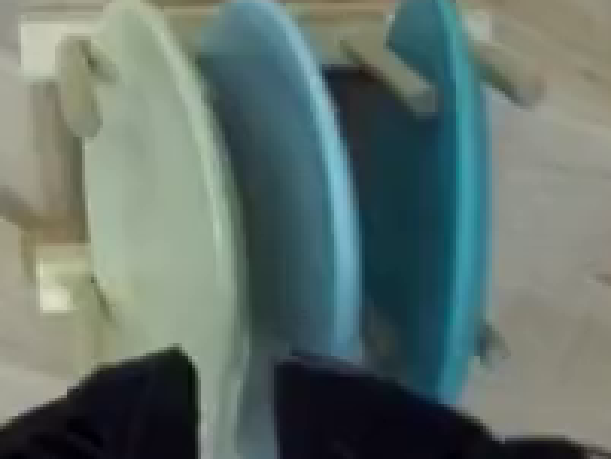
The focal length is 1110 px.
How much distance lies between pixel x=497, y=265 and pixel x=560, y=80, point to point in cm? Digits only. 6.1
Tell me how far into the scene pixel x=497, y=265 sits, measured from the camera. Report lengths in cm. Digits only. 35.8
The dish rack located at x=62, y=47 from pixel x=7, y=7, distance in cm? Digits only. 4.0
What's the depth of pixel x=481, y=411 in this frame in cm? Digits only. 38.0
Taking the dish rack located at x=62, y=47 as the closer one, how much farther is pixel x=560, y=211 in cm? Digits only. 9.4
